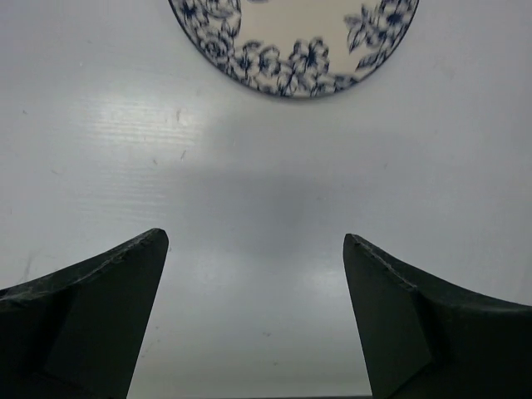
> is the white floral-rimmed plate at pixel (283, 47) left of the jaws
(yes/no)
No.
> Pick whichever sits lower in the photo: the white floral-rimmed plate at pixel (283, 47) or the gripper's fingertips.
In the photo, the gripper's fingertips appear lower than the white floral-rimmed plate at pixel (283, 47).
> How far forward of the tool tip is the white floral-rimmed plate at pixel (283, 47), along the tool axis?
Roughly 8.7 in ahead of the tips.
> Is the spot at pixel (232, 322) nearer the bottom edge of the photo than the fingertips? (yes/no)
Yes.
